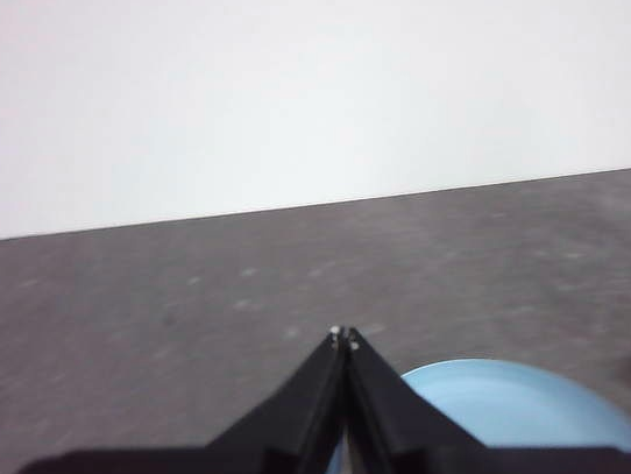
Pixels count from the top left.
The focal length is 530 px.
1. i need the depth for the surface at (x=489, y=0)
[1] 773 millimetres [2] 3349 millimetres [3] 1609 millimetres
[1] 773 millimetres
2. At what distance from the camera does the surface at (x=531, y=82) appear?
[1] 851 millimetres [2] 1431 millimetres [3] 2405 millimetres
[1] 851 millimetres
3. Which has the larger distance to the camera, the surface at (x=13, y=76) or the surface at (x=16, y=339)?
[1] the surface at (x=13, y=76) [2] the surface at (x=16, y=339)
[1] the surface at (x=13, y=76)
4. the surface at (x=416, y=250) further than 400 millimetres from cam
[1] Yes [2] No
[1] Yes
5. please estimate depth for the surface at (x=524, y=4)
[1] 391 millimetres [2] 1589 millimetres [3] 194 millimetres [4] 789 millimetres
[4] 789 millimetres
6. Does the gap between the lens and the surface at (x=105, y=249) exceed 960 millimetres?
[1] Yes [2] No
[2] No
